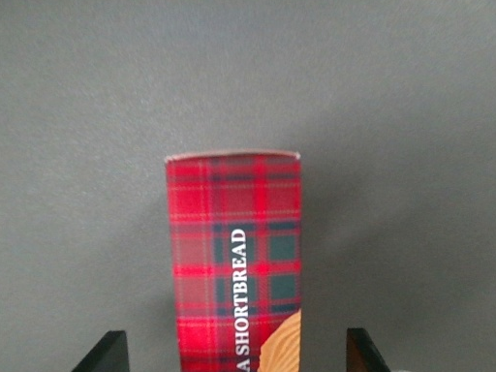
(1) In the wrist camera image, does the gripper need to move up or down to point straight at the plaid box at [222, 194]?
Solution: up
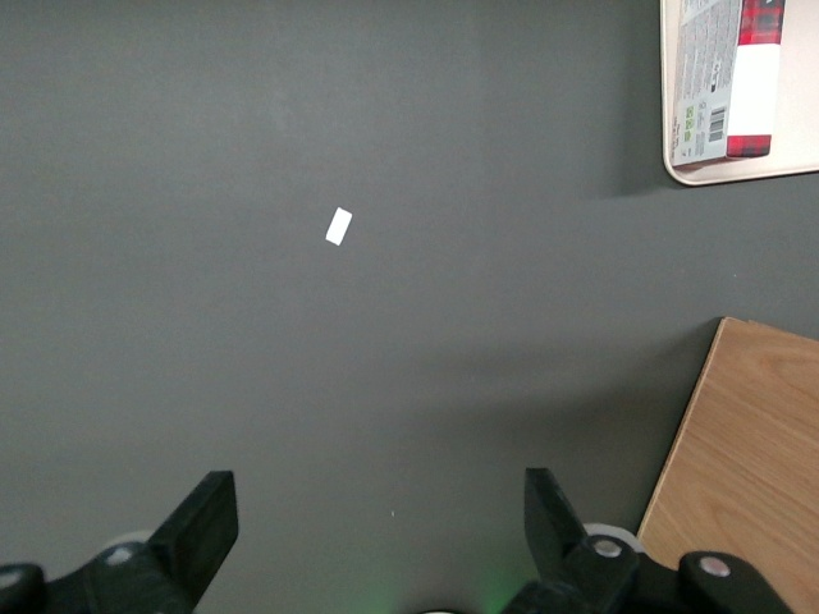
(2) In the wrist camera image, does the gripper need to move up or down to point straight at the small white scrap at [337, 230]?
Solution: up
